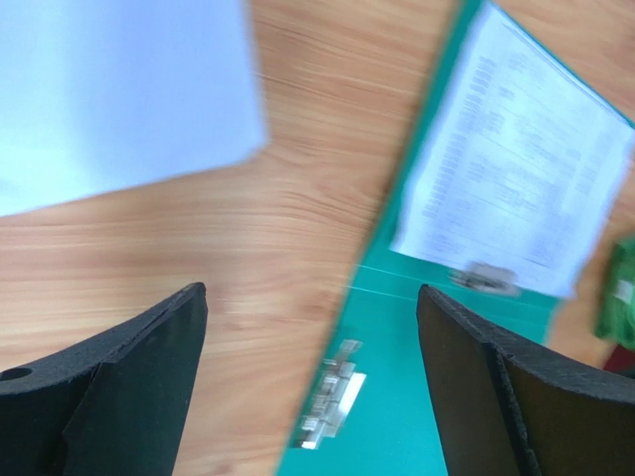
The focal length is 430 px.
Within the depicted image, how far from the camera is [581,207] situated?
49.0cm

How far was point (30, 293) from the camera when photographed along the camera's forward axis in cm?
26.4

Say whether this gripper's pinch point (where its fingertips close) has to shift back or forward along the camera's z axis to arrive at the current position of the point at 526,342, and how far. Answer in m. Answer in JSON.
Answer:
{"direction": "back", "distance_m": 0.054}

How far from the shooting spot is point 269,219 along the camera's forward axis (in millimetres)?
321

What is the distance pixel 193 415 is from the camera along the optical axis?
0.345m

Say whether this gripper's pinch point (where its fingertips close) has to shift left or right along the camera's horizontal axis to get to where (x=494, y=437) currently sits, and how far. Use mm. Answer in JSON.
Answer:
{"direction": "right", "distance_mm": 38}

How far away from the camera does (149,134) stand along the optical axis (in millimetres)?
268

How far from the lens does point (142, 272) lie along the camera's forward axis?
29.1 centimetres

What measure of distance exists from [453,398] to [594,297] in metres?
0.563

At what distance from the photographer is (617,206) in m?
0.522

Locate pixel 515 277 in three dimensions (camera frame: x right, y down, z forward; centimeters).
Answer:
(21.8, 4.4, 47.3)

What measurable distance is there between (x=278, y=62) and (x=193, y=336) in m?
0.217

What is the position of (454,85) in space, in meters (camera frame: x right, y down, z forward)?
(0.114, -0.127, 0.359)

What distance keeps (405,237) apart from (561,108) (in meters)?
0.210

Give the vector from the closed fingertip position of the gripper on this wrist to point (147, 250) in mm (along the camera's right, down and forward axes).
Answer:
(-113, -12, 139)

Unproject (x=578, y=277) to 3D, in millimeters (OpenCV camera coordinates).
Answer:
(324, 49, 531)

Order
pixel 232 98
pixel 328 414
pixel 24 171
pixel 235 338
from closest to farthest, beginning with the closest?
pixel 24 171 → pixel 232 98 → pixel 235 338 → pixel 328 414

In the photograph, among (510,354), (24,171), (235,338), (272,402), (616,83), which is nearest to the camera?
(510,354)

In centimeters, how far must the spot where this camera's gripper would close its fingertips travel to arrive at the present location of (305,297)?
21.2

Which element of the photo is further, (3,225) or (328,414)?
(328,414)

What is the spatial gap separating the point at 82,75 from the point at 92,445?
23.4 cm

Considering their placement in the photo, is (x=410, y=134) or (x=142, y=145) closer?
(x=142, y=145)

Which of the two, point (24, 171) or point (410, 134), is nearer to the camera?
point (24, 171)

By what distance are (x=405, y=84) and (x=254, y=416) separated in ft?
1.001

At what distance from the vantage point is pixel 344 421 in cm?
42.6

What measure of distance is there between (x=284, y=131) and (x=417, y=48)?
12.7cm

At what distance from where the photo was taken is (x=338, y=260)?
14.20 inches
